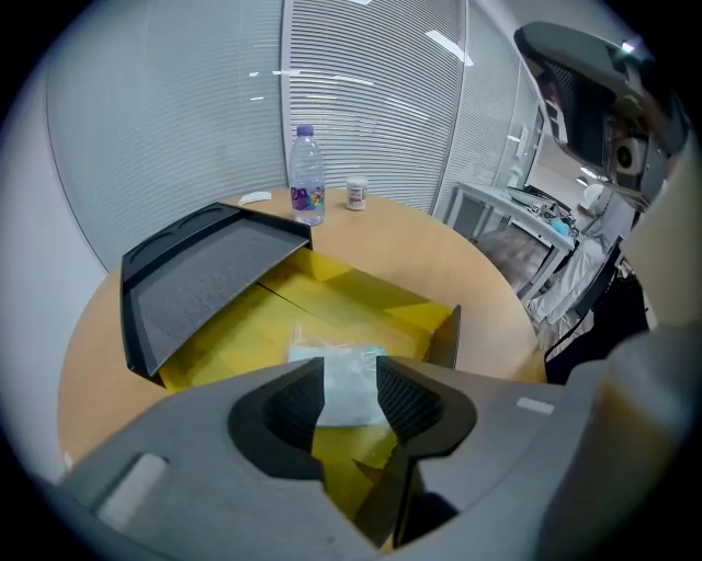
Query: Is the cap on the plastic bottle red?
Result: No, it's purple.
Query: Pick the nearer of the spot at pixel (197, 252) and the spot at pixel (340, 205). Return JSON.
Result: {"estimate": "spot at pixel (197, 252)"}
Query: From this vantage point, how far off is the spot at pixel (496, 228), in cm? Return JSON.
Result: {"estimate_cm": 175.1}
Query: How far is the raised black lid at (210, 273) from where the picture was taken, in cm? Return JSON.
Result: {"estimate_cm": 14.7}
Query: State how much farther from the camera the open box at (362, 296) is than the spot at pixel (211, 307). Give it in cm. Return JSON.
Result: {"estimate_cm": 8.3}
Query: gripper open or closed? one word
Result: Open
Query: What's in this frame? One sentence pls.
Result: A gripper is over an open black and yellow box with a clear plastic packet in it, on a round wooden-looking table with a bottle and a small white container behind.
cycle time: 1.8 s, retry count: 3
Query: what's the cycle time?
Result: 1.8 s
